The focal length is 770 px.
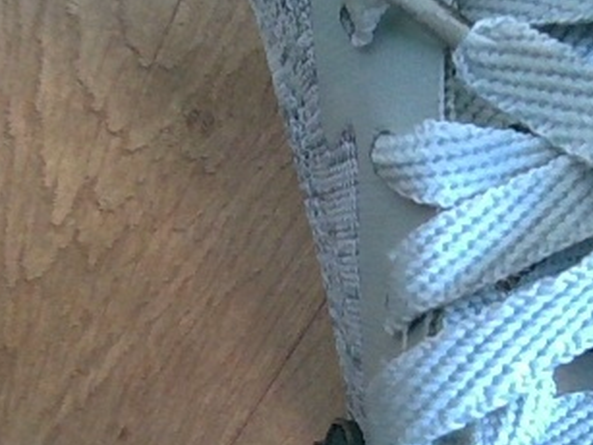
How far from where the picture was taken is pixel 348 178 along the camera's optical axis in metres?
0.085

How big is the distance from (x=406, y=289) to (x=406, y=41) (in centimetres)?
2.6

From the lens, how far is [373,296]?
3.14 inches

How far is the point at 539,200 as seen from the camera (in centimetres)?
7.0

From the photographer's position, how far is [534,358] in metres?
0.067

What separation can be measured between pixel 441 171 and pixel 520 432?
0.026 metres

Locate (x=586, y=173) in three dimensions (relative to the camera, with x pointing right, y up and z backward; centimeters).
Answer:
(2.6, 0.4, -6.9)

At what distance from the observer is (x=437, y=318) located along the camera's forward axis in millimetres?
74

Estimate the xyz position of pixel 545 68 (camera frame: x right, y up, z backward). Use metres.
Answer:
(0.023, 0.014, -0.073)

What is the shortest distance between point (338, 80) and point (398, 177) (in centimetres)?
1.6

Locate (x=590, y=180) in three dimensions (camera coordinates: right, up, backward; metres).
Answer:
(0.026, 0.004, -0.069)

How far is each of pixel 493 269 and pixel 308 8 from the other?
0.135 feet

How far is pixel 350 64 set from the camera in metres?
0.086

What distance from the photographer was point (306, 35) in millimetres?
95

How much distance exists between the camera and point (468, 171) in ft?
0.244

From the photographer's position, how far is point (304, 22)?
9.6 centimetres
